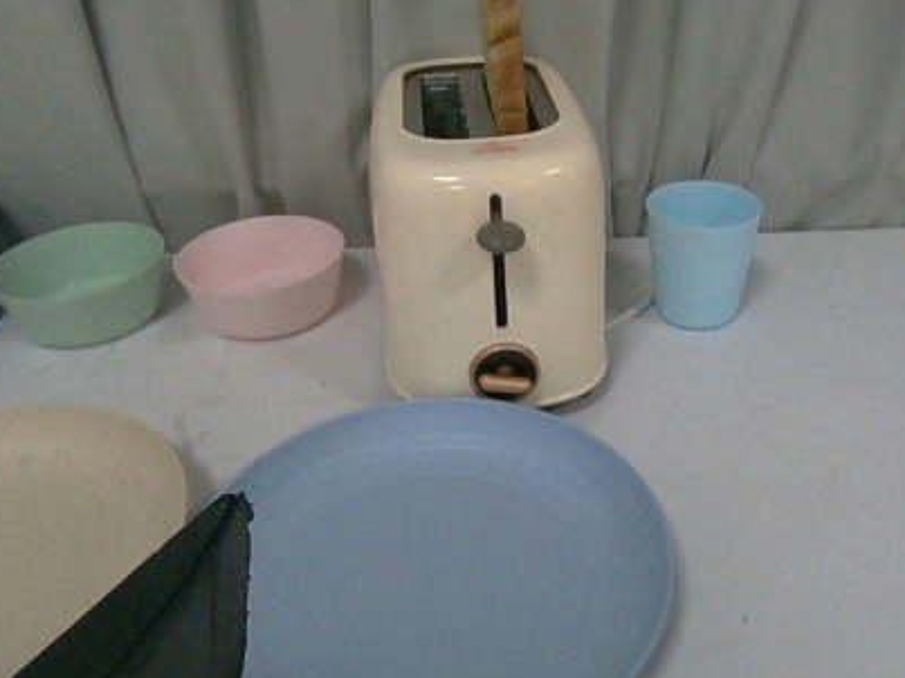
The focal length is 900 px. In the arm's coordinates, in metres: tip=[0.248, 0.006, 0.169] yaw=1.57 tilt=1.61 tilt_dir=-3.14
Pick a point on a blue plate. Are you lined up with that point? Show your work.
Blue plate: at (441, 587)
Spot straight below the gripper: below the picture
Offset right in the picture: about -0.048 m
Offset up in the picture: about 0.233 m
Picture right, in the arm's axes = (cos(yaw), sin(yaw)) = (cos(1.57), sin(1.57)) = (0.001, 1.000)
Picture up, in the arm's axes = (-sin(yaw), cos(yaw)) = (-1.000, 0.001)
Move = offset right * picture right + offset up * picture up = -0.048 * (0.001, 1.000) + 0.233 * (-1.000, 0.001) = (-0.233, -0.048) m
Goal = tip + move = (0.248, 0.006) + (-0.233, -0.048) = (0.015, -0.042) m
Length of the move = sqrt((-0.233)^2 + (-0.048)^2) = 0.238 m
Lined up (within 0.02 m)? 0.238 >= 0.02, so no
